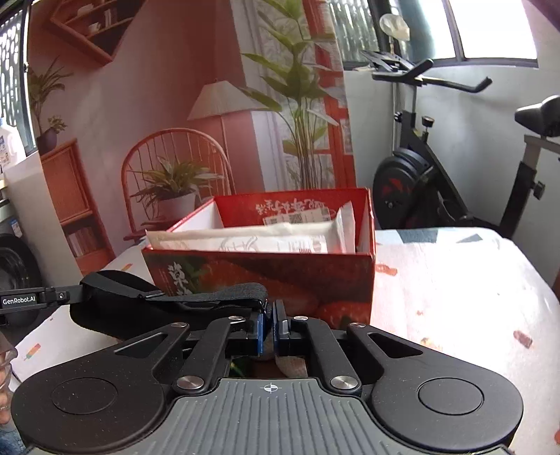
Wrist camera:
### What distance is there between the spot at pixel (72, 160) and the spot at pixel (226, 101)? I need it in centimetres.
62.4

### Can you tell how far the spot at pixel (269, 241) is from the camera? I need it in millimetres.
276

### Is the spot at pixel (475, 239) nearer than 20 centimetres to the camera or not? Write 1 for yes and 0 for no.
0

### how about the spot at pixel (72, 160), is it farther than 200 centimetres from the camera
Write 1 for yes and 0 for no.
0

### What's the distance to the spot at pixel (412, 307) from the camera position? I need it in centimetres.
32.6

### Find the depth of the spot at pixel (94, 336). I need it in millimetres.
375

